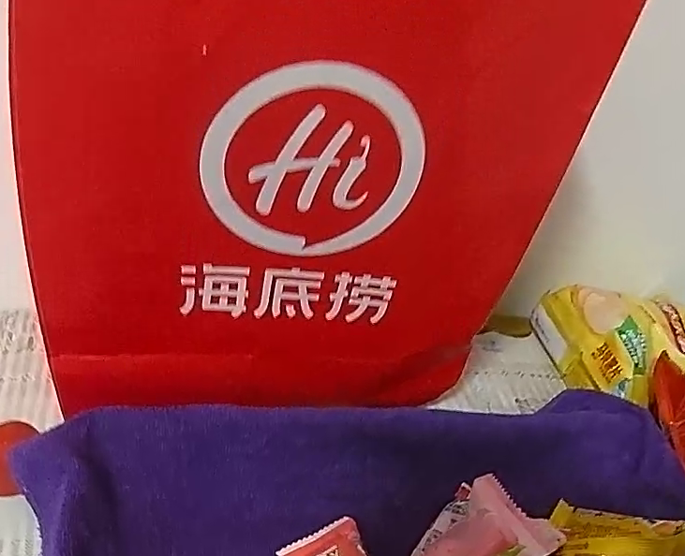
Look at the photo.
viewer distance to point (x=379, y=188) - 9.0 inches.
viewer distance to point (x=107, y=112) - 7.3 inches.
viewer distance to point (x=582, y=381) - 14.8 inches.
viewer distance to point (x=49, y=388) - 11.7 inches.
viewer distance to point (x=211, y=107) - 7.7 inches.
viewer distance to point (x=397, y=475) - 10.9 inches.
